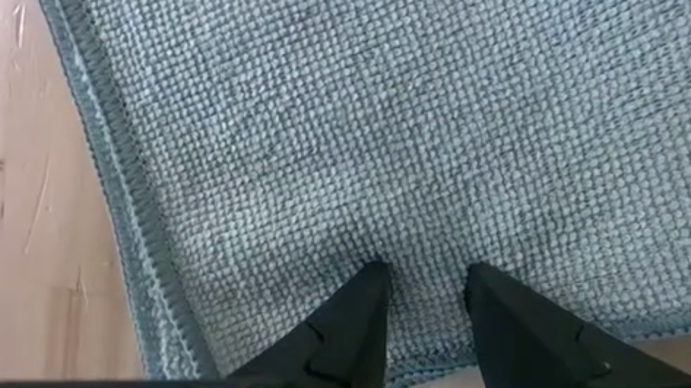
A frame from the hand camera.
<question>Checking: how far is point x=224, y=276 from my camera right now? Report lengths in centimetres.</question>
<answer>around 10.9cm</answer>
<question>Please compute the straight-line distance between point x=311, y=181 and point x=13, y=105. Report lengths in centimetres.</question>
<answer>around 7.2cm</answer>
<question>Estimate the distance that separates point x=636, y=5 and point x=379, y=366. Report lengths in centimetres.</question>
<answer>around 8.5cm</answer>
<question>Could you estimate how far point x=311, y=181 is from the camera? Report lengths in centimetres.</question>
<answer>around 10.5cm</answer>
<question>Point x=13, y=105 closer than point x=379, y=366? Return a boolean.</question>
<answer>false</answer>
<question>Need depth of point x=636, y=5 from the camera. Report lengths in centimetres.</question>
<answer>around 8.8cm</answer>
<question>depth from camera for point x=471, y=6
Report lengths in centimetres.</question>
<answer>around 9.7cm</answer>
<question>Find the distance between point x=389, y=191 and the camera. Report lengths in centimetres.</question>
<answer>around 10.1cm</answer>
